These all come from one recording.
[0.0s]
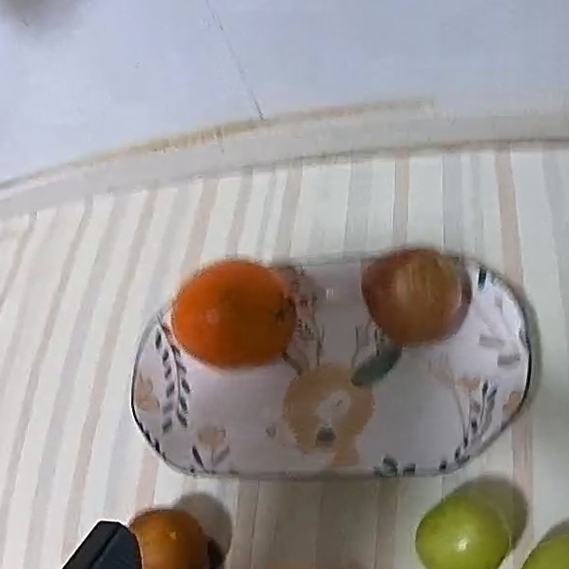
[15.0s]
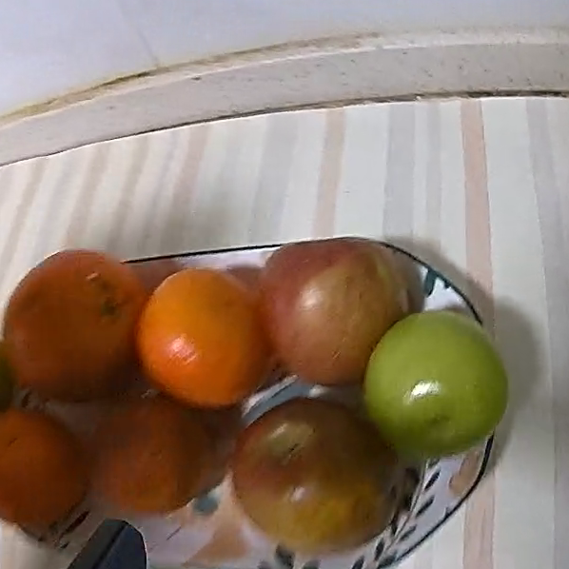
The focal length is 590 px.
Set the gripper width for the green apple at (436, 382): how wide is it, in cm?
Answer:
5.3
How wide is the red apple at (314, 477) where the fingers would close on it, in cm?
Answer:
5.8
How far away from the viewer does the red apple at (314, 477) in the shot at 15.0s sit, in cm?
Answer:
20.5
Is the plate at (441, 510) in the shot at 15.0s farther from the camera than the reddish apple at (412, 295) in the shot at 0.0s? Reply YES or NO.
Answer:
NO
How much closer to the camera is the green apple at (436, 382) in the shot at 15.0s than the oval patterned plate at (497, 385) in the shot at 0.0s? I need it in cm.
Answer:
15.8
